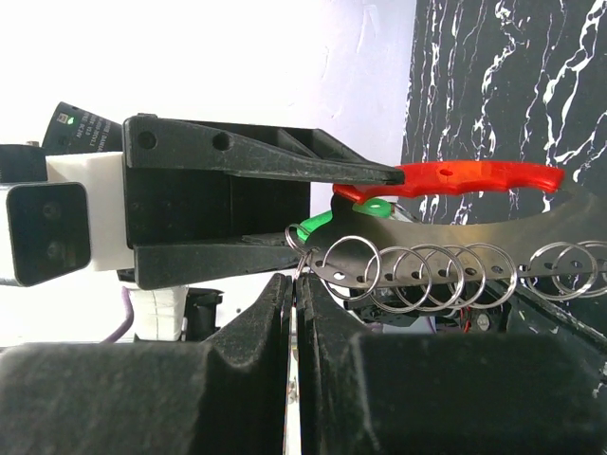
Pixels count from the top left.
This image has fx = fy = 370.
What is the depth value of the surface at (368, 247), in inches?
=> ~6.3 in
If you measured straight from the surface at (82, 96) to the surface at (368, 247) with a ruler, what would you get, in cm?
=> ~70.0 cm
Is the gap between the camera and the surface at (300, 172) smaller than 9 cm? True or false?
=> false
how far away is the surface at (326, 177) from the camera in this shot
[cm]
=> ~15.8 cm
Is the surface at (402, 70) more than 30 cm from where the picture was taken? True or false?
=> true
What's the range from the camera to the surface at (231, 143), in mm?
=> ~165 mm
